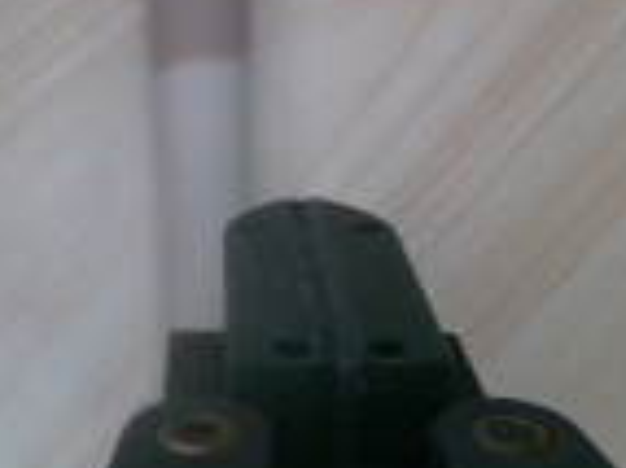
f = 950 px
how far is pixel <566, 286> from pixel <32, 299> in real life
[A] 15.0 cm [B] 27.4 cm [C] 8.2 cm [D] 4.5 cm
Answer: C
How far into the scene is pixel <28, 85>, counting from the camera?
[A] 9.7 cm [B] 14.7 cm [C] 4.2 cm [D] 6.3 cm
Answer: B
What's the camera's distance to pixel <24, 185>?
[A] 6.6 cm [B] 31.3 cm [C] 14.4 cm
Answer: C
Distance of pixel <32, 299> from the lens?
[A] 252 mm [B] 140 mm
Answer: B
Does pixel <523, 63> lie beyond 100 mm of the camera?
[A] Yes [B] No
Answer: A
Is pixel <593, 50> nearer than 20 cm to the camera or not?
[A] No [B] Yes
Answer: B
